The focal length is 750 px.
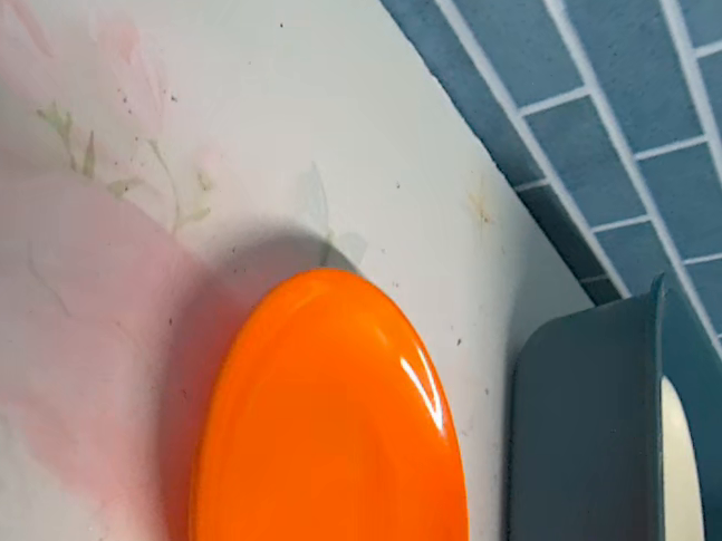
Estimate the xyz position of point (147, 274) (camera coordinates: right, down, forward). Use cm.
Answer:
(-5.8, 0.2, 19.8)

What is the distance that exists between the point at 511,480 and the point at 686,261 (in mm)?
256

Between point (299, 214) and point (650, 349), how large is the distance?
0.18 m

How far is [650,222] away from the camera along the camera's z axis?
20.61 inches

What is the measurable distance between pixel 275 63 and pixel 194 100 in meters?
0.05

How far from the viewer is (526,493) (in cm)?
36.2

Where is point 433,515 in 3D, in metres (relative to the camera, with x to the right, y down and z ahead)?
(0.027, 0.088, 0.282)

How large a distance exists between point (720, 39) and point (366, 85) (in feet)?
0.58

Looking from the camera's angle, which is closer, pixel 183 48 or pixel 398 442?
pixel 183 48

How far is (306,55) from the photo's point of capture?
28.5cm

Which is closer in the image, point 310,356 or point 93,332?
point 93,332

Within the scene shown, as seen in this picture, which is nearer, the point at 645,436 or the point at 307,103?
the point at 307,103

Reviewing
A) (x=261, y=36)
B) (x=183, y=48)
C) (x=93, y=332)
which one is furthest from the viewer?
(x=261, y=36)

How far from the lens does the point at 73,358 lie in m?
0.17

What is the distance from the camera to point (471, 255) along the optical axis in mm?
383

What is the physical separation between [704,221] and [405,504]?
32.6 centimetres

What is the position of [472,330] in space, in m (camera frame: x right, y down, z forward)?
(0.051, 0.030, 0.373)

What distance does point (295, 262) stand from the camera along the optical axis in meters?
0.26

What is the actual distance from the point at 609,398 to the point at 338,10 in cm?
19.3

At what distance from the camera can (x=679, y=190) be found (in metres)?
0.49

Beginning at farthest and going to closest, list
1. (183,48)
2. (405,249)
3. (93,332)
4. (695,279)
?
(695,279) → (405,249) → (183,48) → (93,332)

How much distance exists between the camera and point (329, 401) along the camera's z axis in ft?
0.81

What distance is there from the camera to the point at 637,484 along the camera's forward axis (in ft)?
1.07
